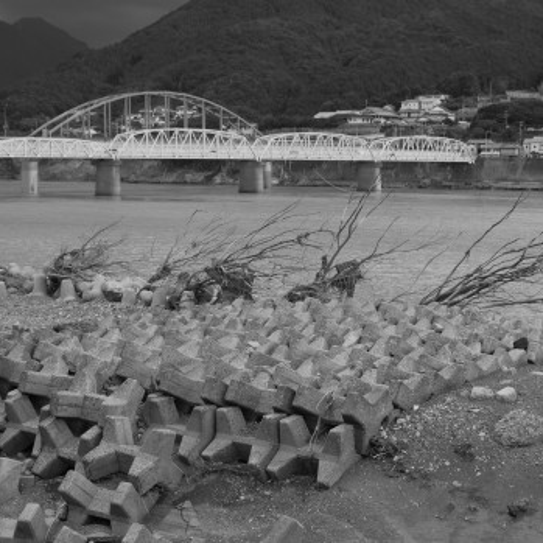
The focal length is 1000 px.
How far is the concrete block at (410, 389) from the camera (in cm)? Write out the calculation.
Endpoints: (393, 401), (432, 382)
Physical span ≈ 23.5 cm
Span in the image = √((432 - 393)² + (401 - 382)²) = 43 px
Distance from the camera = focal length · physical span / span in the image = 1000 · 23.5 / 43 = 546.5 cm
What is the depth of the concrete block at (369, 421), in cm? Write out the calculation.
Endpoints: (390, 390), (356, 446)
Physical span ≈ 32.6 cm
Span in the image = √((390 - 356)² + (446 - 390)²) = 66 px
Distance from the camera = focal length · physical span / span in the image = 1000 · 32.6 / 66 = 493.9 cm
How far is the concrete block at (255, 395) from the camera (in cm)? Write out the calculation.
Endpoints: (225, 393), (291, 402)
Physical span ≈ 34.1 cm
Span in the image = √((291 - 225)² + (402 - 393)²) = 67 px
Distance from the camera = focal length · physical span / span in the image = 1000 · 34.1 / 67 = 509.0 cm
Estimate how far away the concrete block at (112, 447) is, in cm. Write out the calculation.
Endpoints: (129, 417), (92, 480)
Physical span ≈ 34.2 cm
Span in the image = √((129 - 92)² + (480 - 417)²) = 73 px
Distance from the camera = focal length · physical span / span in the image = 1000 · 34.2 / 73 = 468.5 cm
